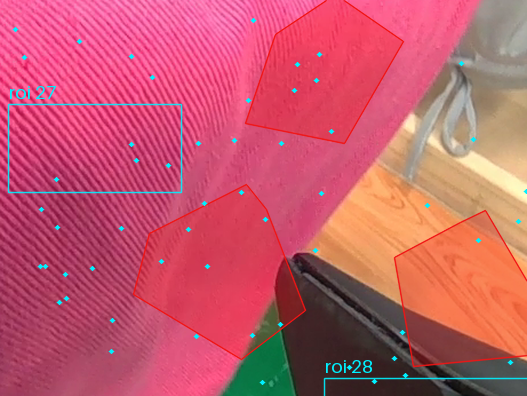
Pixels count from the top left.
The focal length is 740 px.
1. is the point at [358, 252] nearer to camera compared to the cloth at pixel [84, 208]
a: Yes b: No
b: No
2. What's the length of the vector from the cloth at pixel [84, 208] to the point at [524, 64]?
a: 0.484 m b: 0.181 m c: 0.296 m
a: 0.484 m
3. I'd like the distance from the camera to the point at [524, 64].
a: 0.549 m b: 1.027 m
a: 0.549 m
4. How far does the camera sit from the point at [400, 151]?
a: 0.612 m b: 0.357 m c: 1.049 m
a: 0.612 m
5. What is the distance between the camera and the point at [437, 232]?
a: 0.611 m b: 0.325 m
a: 0.611 m
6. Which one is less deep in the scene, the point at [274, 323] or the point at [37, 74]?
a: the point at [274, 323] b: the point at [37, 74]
b: the point at [37, 74]
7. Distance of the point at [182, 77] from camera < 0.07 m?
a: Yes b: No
b: No
